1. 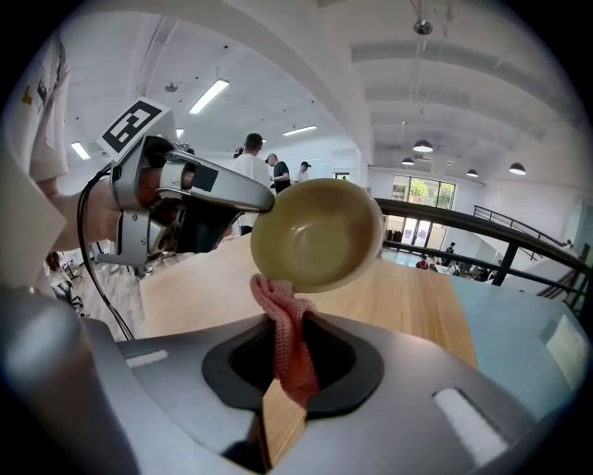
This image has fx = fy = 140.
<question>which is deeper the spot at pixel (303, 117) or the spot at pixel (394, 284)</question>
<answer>spot at pixel (303, 117)</answer>
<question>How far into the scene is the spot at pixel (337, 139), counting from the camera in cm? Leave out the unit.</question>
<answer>451.0</answer>
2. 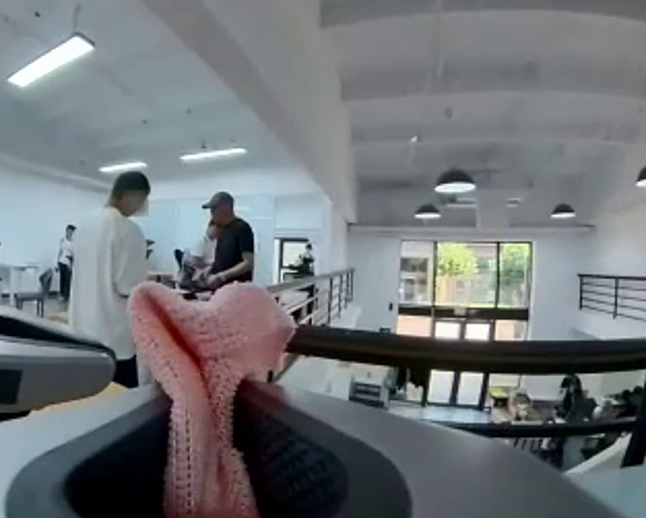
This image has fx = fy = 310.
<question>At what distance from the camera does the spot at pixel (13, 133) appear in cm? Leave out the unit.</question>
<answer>363.4</answer>
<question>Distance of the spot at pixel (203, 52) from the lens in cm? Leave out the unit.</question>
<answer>122.9</answer>
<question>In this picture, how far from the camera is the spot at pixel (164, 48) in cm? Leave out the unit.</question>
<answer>301.1</answer>
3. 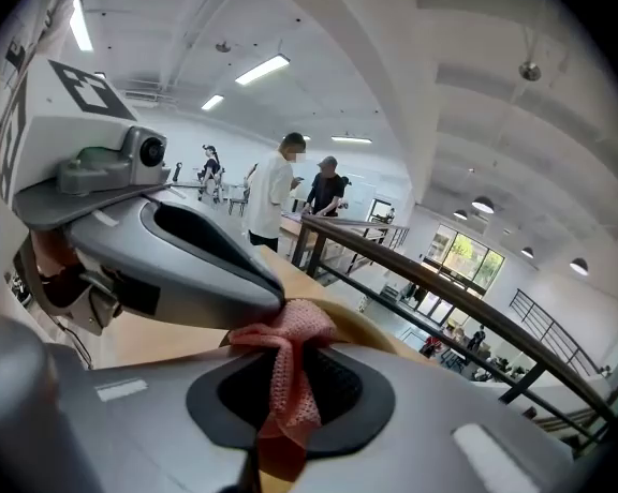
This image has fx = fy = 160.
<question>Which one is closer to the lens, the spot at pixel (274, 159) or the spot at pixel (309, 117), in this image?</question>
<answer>spot at pixel (274, 159)</answer>
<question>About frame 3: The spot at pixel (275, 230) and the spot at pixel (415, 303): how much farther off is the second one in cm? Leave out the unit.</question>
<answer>571.1</answer>
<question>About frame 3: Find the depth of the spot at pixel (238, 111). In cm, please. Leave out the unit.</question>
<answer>449.1</answer>
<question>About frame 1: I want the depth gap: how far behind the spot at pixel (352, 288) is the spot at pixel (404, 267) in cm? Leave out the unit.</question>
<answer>8.4</answer>
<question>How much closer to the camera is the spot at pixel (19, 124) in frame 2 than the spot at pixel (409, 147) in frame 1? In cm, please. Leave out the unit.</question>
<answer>106.3</answer>
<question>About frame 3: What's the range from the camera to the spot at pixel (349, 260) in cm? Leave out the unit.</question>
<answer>222.2</answer>
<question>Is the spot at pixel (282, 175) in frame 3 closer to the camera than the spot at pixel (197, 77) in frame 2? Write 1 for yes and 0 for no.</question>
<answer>1</answer>
